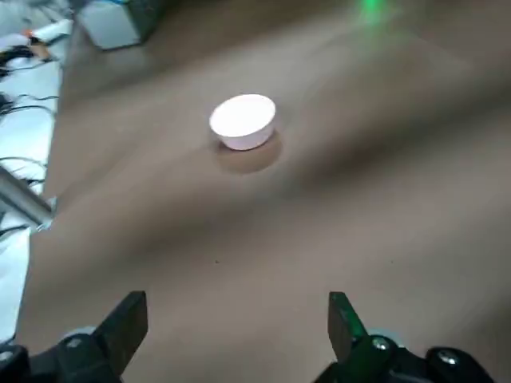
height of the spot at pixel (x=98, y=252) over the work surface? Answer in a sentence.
Measured up from the work surface, the spot at pixel (x=98, y=252) is at 0.0 cm.
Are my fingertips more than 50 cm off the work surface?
Nope
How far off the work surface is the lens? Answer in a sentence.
The camera is 37.8 cm above the work surface.
